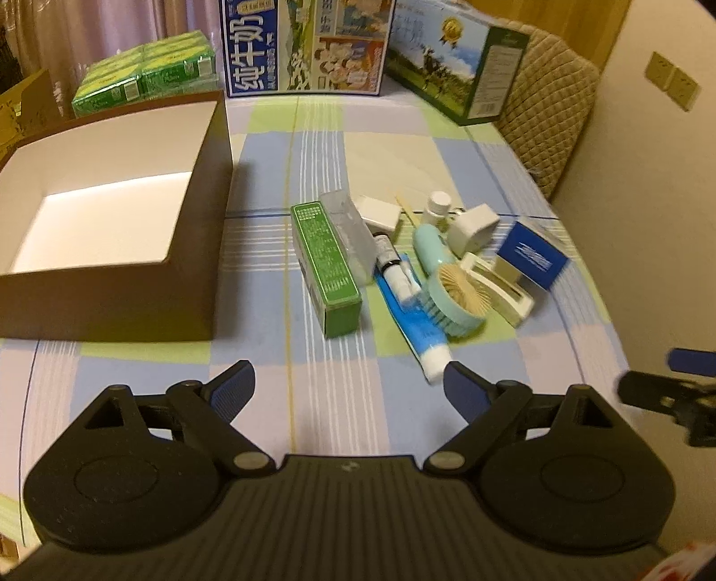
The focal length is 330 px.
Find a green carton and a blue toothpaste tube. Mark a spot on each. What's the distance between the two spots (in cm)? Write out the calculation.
Green carton: pixel (334, 293), depth ≈ 25.2 cm
Blue toothpaste tube: pixel (426, 339), depth ≈ 27.3 cm
Offset in the image plane ≈ 8.6 cm
Depth offset = 27.3 - 25.2 = 2.1 cm
Total distance = sqrt(offset in the image plane^2 + depth offset^2) = sqrt(8.6^2 + 2.1^2) = 8.9 cm
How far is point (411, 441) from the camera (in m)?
0.245
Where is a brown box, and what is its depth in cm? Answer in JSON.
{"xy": [112, 202], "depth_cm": 35.5}
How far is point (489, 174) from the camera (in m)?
0.459
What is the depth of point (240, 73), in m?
0.475
